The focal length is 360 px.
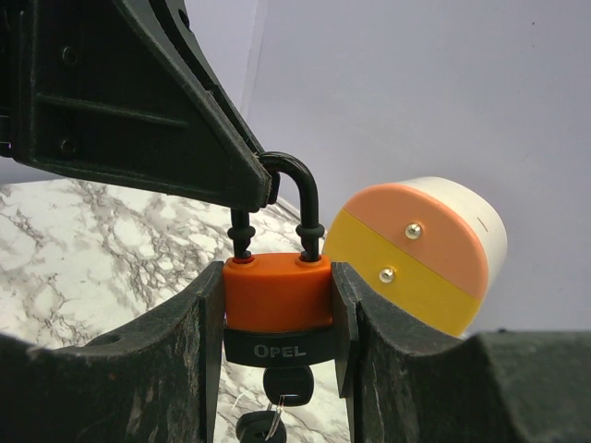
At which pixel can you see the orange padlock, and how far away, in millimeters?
(277,293), 134 millimeters

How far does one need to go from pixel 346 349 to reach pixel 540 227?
605 millimetres

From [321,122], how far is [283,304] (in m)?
0.71

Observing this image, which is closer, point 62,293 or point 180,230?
point 62,293

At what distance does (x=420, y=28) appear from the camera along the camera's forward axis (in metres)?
0.63

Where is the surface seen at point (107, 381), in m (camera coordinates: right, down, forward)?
(-0.026, 0.022, 0.050)

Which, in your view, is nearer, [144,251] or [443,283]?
[443,283]

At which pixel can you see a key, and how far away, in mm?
(282, 380), 146 mm

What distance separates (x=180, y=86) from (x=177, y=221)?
1.943 feet

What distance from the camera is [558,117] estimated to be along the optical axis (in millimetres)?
536

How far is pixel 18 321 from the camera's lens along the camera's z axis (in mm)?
411

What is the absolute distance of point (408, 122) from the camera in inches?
26.63

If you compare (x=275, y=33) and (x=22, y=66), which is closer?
(x=22, y=66)

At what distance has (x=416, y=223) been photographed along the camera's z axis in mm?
464

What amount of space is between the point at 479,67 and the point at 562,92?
0.13 meters

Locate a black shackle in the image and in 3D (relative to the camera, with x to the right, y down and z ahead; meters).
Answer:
[307,192], at (0.004, -0.011, 0.131)

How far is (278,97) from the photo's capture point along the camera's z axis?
0.86m

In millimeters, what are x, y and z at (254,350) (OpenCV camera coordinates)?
(-16, 48, 136)

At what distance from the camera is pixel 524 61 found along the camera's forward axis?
54.9 centimetres

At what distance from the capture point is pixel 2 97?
0.12 metres
